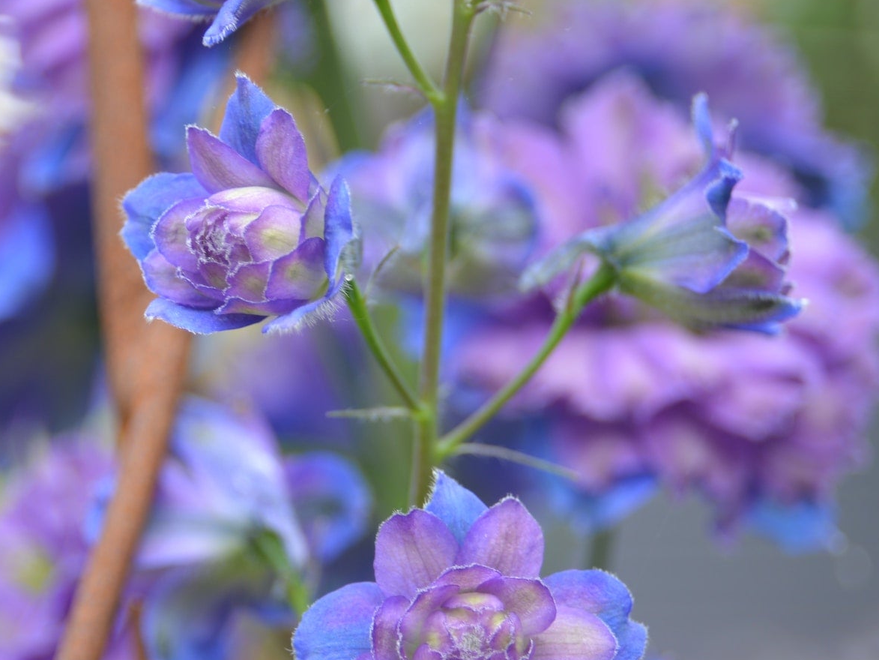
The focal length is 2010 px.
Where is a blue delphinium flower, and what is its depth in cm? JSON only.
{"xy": [678, 74], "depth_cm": 29.8}
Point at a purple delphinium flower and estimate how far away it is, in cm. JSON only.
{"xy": [675, 373], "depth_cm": 24.1}
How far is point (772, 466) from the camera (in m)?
0.25
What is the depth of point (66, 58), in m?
0.25
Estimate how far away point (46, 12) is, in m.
0.26
